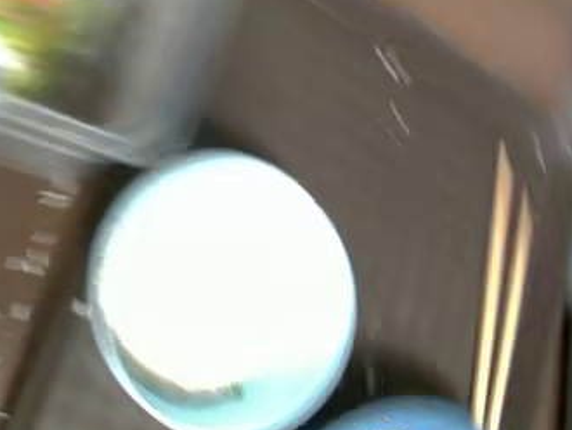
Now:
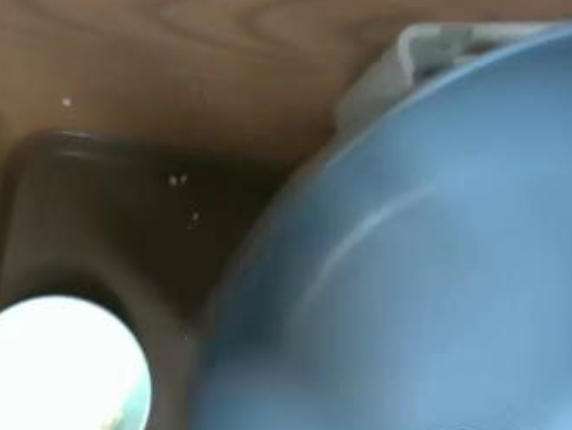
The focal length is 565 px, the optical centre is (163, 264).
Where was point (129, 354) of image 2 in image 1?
[318, 297]
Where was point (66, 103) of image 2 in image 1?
out of view
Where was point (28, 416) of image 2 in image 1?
[151, 342]
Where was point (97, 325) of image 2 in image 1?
[284, 243]
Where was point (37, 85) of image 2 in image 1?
out of view
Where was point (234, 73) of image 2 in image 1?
out of view
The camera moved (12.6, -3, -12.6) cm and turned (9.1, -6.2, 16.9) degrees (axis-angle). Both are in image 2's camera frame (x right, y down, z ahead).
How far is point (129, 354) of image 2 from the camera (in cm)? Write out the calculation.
Match in image 1: (318, 297)
Lens distortion: small
Corrected for the turn = (318, 297) rotated by (-9.1, 6.2, -16.9) degrees = (405, 331)
Disparity in x = 405 - 129 = 276 px
Pixels from centre = 405 - 163 = 242 px
Depth = (focal length * move right - pixels from centre * move ahead) / disparity = (565 * 12.6 - 242 * (-12.6)) / 276 = (7119 - (-3049.2)) / 276 = 10168.2 / 276 = 36.8 cm
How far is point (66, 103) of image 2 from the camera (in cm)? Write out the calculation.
Match in image 1: out of view, so can't triangulate
Depth ≈ 46.7 cm
